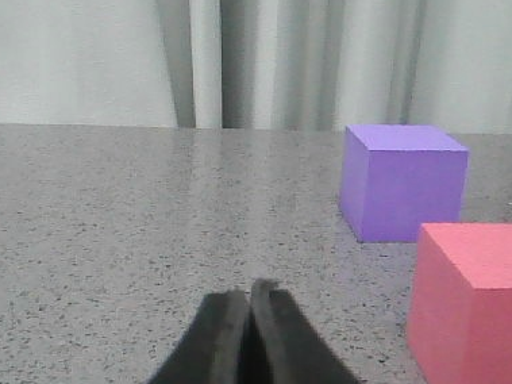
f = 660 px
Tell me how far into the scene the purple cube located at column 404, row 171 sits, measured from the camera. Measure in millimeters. 394
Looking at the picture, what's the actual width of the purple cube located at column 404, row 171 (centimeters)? 8
